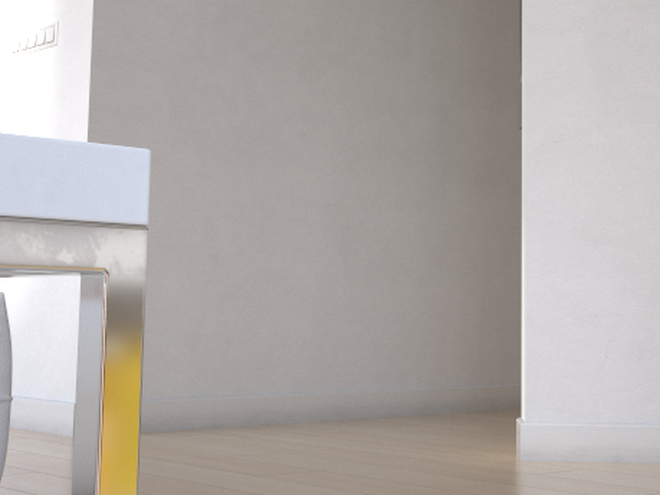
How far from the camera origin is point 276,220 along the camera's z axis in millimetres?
4452

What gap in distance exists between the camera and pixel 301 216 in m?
4.52

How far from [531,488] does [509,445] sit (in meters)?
0.93

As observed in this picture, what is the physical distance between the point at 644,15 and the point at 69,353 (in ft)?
6.54

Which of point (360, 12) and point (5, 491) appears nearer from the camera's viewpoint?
point (5, 491)

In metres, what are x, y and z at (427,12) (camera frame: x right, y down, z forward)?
(0.38, -0.93, 4.97)

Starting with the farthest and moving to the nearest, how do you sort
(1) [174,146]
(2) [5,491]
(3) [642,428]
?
(1) [174,146], (3) [642,428], (2) [5,491]

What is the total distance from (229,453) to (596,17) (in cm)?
154

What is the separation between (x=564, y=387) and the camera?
3.37 metres

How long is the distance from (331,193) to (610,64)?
4.80ft

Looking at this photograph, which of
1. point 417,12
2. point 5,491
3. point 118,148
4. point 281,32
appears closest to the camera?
point 118,148

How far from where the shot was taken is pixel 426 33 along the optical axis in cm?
496

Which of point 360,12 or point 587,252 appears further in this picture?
point 360,12

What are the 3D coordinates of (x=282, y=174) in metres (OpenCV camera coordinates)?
(-0.17, -0.26, 4.47)

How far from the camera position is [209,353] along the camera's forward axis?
426cm

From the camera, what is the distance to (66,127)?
13.4ft

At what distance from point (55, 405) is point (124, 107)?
94cm

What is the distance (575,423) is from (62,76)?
1967mm

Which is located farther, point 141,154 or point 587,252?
point 587,252

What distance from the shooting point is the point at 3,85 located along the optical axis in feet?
14.5

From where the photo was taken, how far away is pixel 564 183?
340 centimetres

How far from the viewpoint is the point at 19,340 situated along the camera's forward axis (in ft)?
13.9

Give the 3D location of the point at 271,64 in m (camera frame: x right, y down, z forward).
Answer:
(-0.21, -0.64, 4.45)
